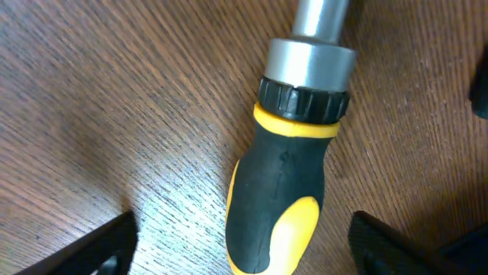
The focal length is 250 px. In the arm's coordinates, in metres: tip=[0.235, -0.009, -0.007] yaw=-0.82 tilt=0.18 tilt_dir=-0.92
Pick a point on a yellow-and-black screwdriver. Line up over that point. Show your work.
Yellow-and-black screwdriver: pixel (275, 198)
Spot straight below the gripper: (242, 225)
Offset right in the picture ≈ 0.006 m
Offset up in the picture ≈ 0.027 m
Picture right, in the arm's axes = (cos(yaw), sin(yaw)) = (cos(-0.82), sin(-0.82)) = (0.682, -0.731)
Picture up, in the arm's axes = (-sin(yaw), cos(yaw)) = (0.731, 0.682)
Move = offset right × picture right + offset up × picture up = 0.006 × (0.682, -0.731) + 0.027 × (0.731, 0.682) = (0.024, 0.014) m
Target = tip + move = (0.235, -0.009) + (0.024, 0.014) = (0.259, 0.005) m
Length of the move = √(0.024² + 0.014²) = 0.028 m
Lined up before moving (within 0.02 m)? 0.028 ≥ 0.02, so no
